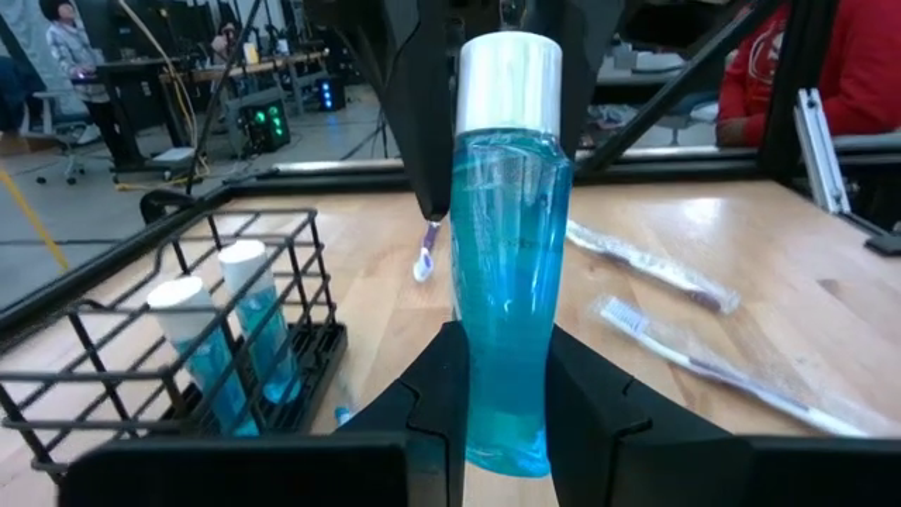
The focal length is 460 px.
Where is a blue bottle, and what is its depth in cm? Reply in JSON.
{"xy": [511, 162], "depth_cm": 9.2}
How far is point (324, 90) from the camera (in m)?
4.70
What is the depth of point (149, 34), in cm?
348.6
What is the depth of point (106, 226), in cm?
297.6
